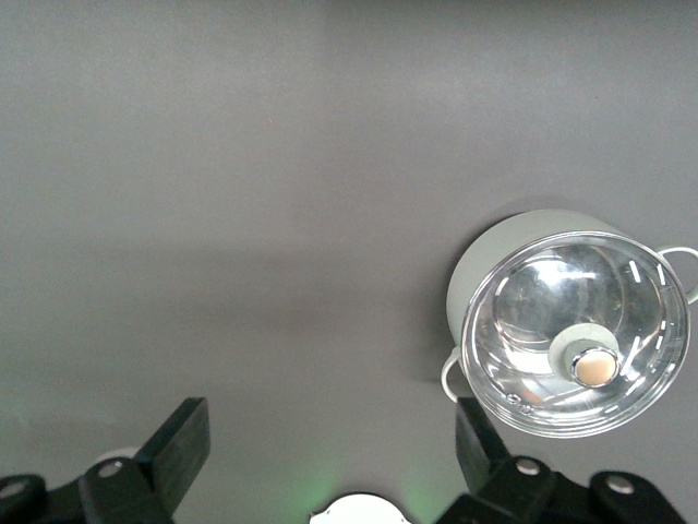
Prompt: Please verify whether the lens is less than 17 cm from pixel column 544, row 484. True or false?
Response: true

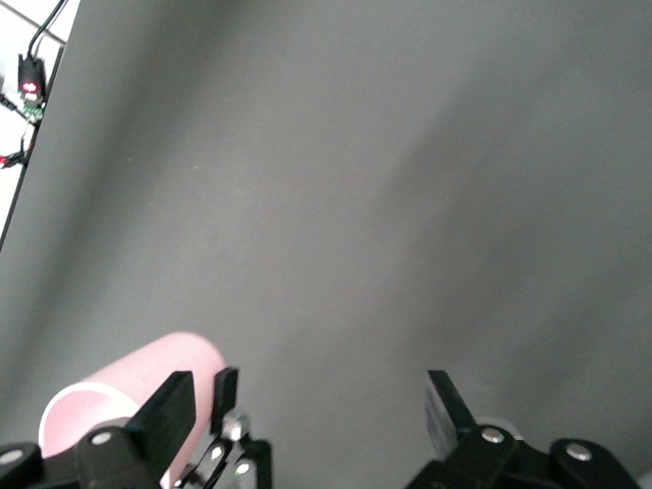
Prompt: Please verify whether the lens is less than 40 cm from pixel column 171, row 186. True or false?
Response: false

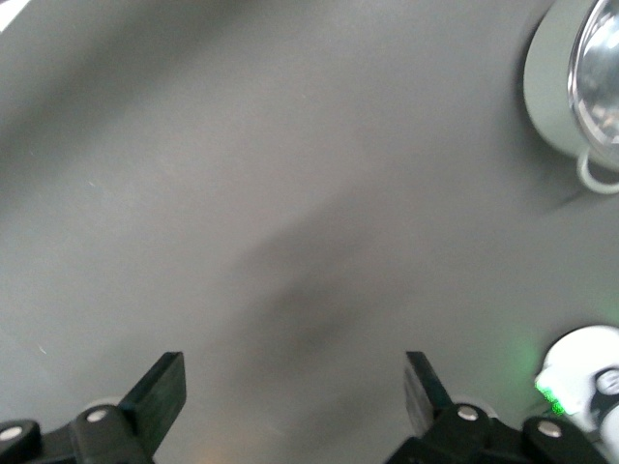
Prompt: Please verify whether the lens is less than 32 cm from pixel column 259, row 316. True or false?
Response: false

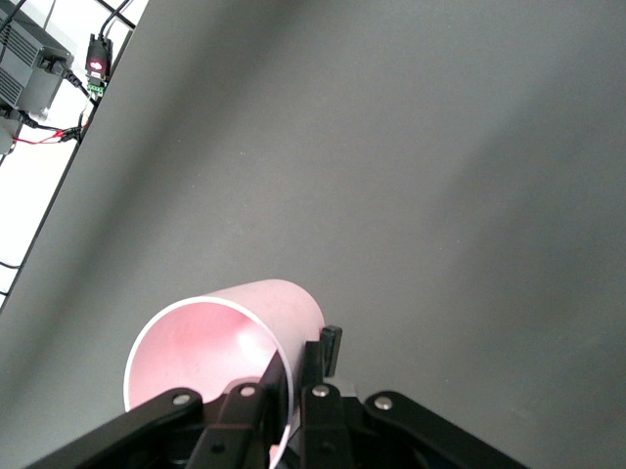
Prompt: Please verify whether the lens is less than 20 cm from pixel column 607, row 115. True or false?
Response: false

